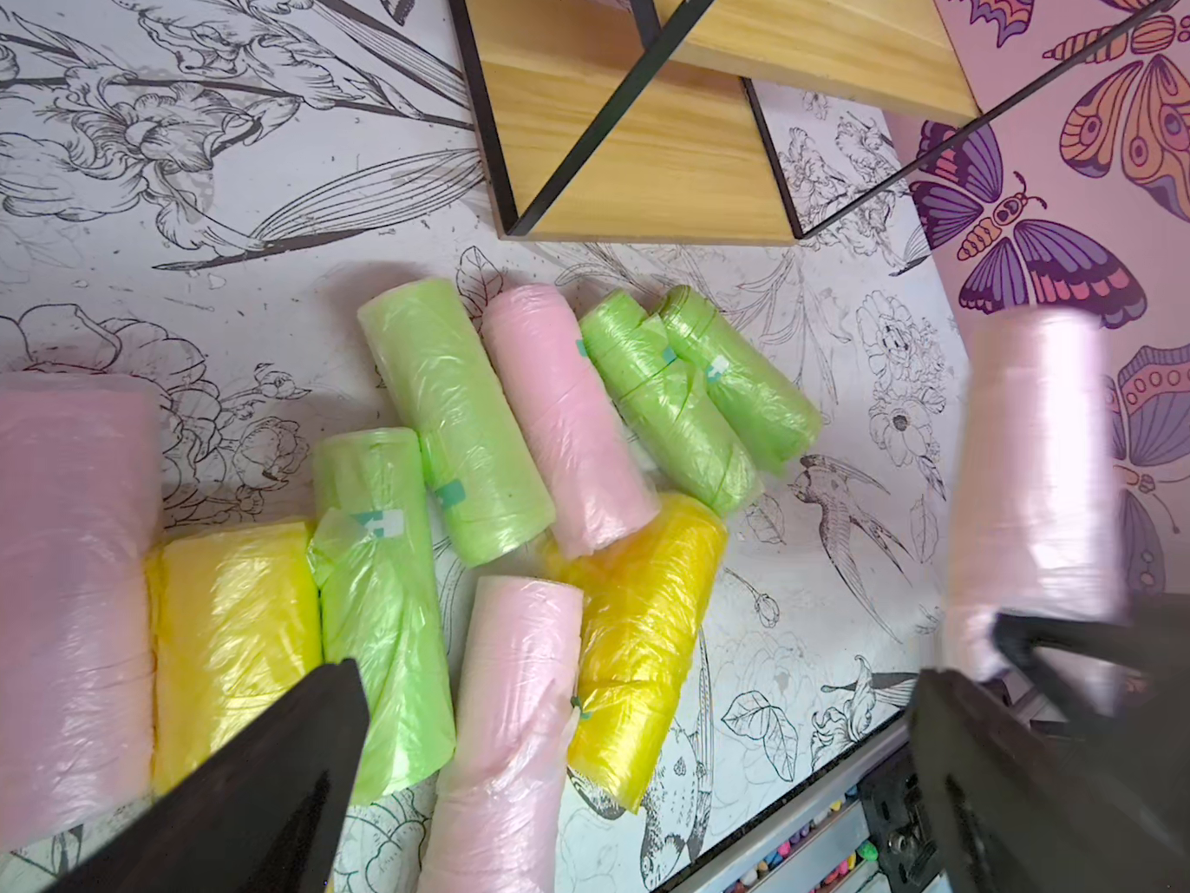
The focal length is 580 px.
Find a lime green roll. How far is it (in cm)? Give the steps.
Location: (654, 385)
Edge pixels: (596, 306), (744, 505)
Size in the image = sqrt((744 - 596)^2 + (505 - 306)^2) = 248 px
Real size: about 14.5 cm
Depth = focal length * real size / size in the image = 580 * 14.5 / 248 = 33.9 cm
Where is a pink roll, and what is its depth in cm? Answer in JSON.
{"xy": [53, 519], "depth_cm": 19.4}
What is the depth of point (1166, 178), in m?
0.559
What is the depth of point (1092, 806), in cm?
6.4
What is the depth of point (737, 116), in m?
0.540
